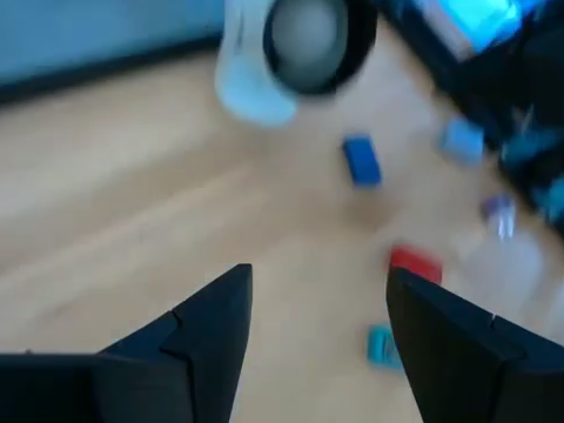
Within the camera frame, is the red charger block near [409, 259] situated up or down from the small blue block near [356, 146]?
down

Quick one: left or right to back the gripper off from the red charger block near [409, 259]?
left

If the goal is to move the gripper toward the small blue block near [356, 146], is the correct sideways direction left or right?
right

